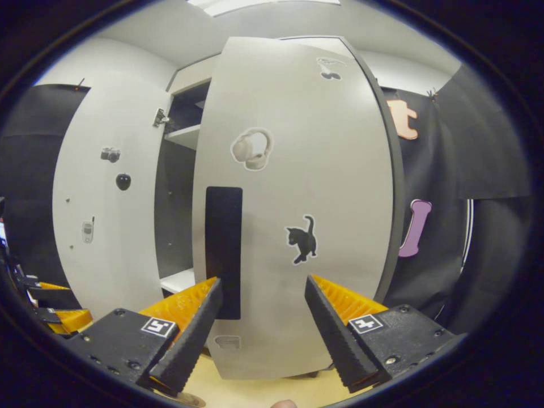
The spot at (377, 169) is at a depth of 8.2 in.
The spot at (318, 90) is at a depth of 8.6 in.
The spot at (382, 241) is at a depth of 8.0 in.
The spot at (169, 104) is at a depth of 14.0 in.
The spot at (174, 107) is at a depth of 14.7 in.
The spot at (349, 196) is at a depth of 8.3 in.
